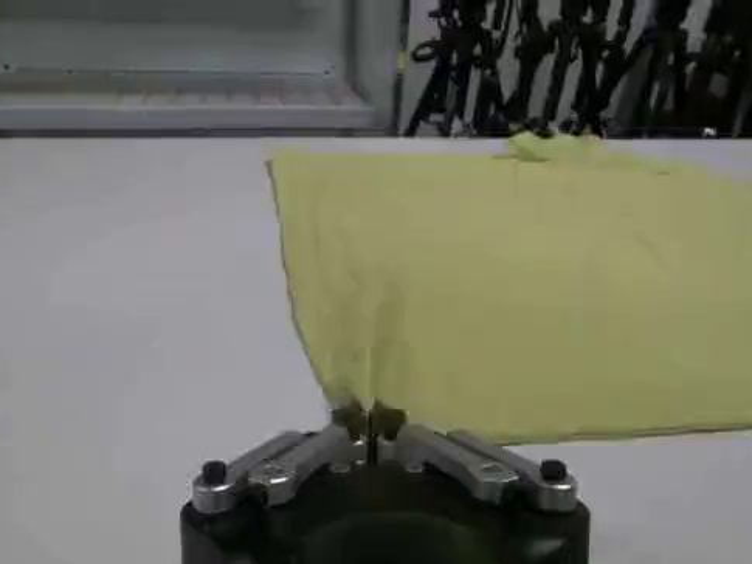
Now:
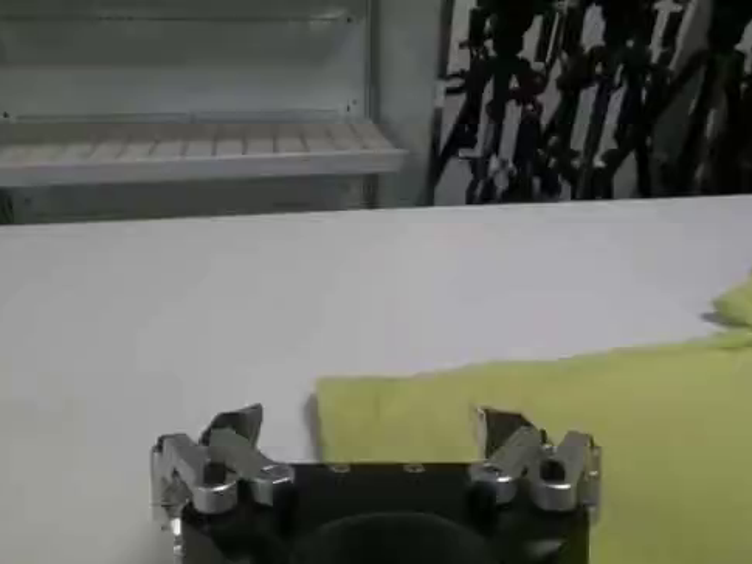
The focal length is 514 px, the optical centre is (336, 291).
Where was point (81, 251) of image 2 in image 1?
[86, 156]
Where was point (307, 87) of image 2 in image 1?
[289, 51]
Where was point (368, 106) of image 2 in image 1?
[345, 71]
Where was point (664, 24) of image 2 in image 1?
[620, 4]
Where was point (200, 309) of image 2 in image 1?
[182, 191]
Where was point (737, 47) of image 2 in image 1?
[681, 26]
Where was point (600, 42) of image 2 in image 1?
[558, 17]
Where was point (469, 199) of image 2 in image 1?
hidden
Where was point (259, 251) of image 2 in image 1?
[231, 161]
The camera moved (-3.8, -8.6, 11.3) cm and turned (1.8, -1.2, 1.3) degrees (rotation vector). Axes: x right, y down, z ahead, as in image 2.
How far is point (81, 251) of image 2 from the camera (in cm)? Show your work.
In image 1: (86, 156)
Lens distortion: small
Corrected for the turn = (86, 156) rotated by (-1.8, 1.2, -1.3) degrees = (98, 180)
Parallax in y = 180 − 251 = -71 px
Pixels from centre = 180 − 291 = -111 px
Depth = (focal length × move down − pixels from centre × move ahead) ÷ parallax = (514 × (-8.6) − (-111) × 11.3) ÷ (-71) = (-4420.4 − (-1254.3)) ÷ (-71) = -3166.1 ÷ (-71) = 44.6 cm
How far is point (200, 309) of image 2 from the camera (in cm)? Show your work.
In image 1: (182, 191)
Lens distortion: small
Corrected for the turn = (182, 191) rotated by (-1.8, 1.2, -1.3) degrees = (192, 212)
Parallax in y = 212 − 309 = -97 px
Pixels from centre = 212 − 291 = -79 px
Depth = (focal length × move down − pixels from centre × move ahead) ÷ parallax = (514 × (-8.6) − (-79) × 11.3) ÷ (-97) = (-4420.4 − (-892.7)) ÷ (-97) = -3527.7 ÷ (-97) = 36.4 cm
